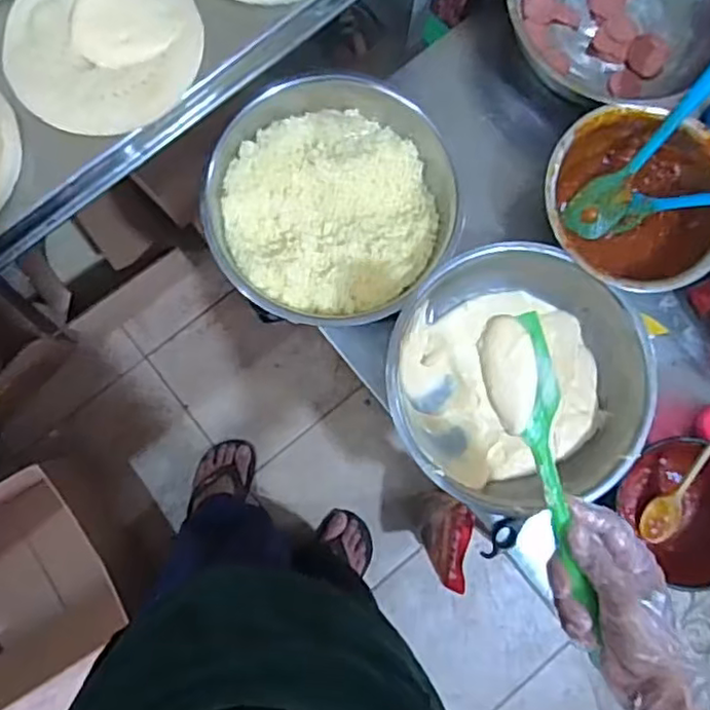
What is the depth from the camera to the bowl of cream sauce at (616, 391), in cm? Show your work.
Opposite edges: (521, 242), (521, 517)
True size parallel to the image plane ~ 28.4 cm
Apparent size = 517 - 242 = 275 px
Focal length ~ 660 px
Distance from the camera = focal length * true size / apparent size = 660 * 28.4 / 275 = 68.2 cm
